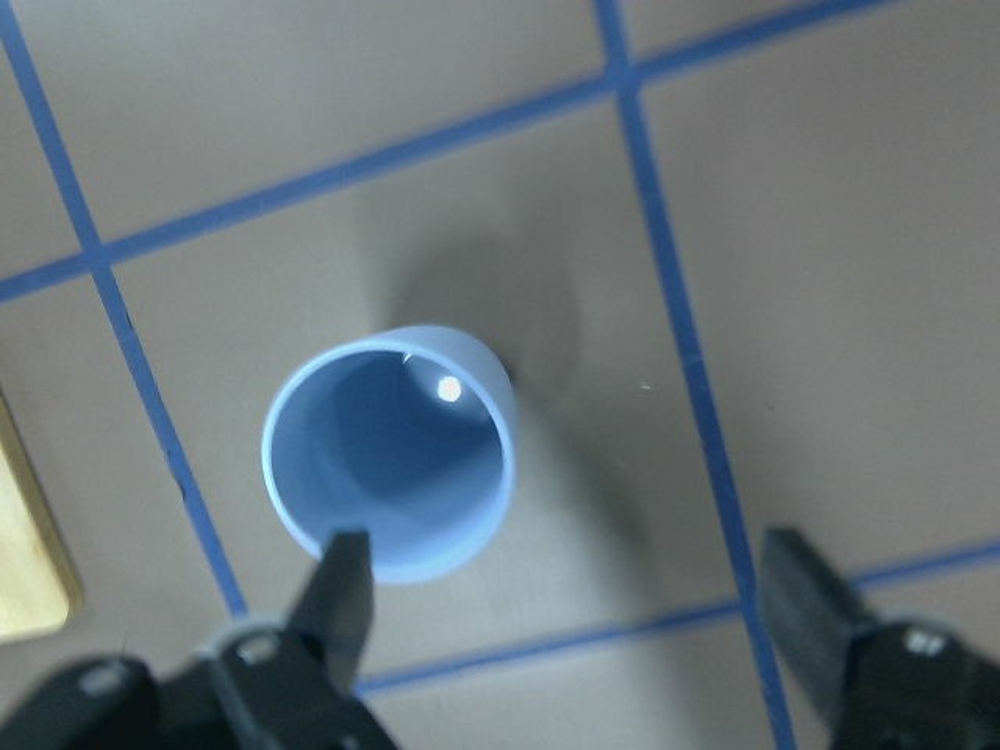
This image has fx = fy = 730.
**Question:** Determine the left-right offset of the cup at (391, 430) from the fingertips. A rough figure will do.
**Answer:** Left by 7 centimetres.

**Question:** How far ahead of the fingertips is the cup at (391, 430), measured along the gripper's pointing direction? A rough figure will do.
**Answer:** 15 centimetres.

